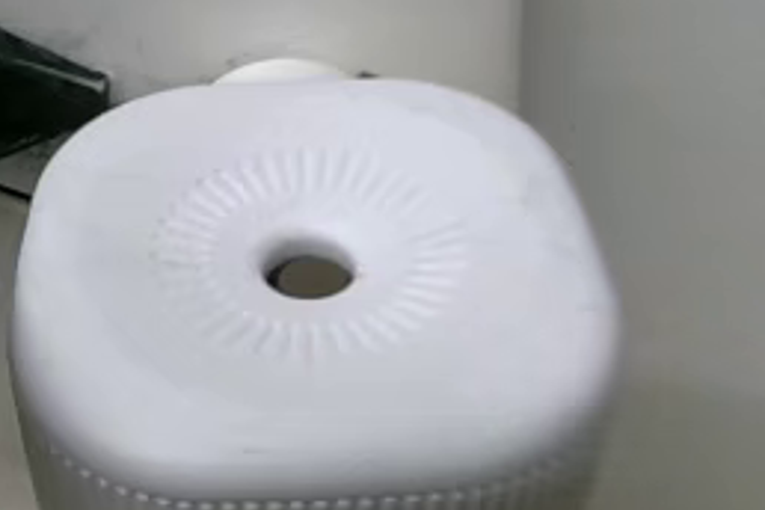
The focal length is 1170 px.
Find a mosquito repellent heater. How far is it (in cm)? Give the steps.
Position in the image: (315, 357)
Opposite edges: (16, 400), (586, 498)
Size in pixels = √((586 − 16)² + (498 − 400)²) = 578 px
True size ≈ 4.8 cm
Depth = focal length × true size / size in pixels = 1170 × 4.8 / 578 = 9.7 cm
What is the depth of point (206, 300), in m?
0.100
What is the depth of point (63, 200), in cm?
11.2
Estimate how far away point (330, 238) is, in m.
0.107
